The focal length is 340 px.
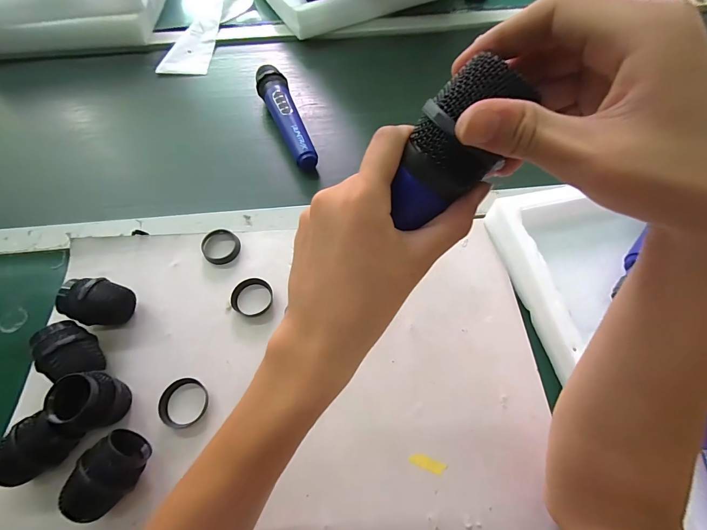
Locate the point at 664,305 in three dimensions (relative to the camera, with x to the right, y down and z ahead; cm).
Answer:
(14.8, 1.9, 16.1)

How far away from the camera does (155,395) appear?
1.088 feet

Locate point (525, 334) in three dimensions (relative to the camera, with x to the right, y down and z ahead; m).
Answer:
(0.181, 0.073, 0.354)

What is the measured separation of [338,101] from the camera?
0.713 metres

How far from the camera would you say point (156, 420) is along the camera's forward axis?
32.0cm

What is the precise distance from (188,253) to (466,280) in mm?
331

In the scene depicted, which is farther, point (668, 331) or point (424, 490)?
point (424, 490)

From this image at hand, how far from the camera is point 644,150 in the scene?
123mm

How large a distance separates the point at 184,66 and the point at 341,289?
64.0 cm

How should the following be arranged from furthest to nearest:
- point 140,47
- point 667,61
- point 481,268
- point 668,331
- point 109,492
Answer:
point 140,47 > point 481,268 > point 109,492 > point 668,331 > point 667,61

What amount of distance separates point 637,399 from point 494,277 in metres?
0.217

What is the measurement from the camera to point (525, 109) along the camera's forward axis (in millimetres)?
136

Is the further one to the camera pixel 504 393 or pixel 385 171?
pixel 504 393

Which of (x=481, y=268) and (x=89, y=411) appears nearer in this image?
(x=89, y=411)

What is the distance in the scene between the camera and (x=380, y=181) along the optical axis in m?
0.167

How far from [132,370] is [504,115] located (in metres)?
0.390

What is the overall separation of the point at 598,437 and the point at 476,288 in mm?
197

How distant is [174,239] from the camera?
0.414 m

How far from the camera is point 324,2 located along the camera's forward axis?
1.950 ft

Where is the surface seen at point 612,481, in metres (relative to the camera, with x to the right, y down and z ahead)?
(0.160, 0.134, 0.209)

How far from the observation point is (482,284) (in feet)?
1.275

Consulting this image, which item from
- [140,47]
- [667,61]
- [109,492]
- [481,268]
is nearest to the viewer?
[667,61]

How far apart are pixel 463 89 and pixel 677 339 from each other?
0.510ft
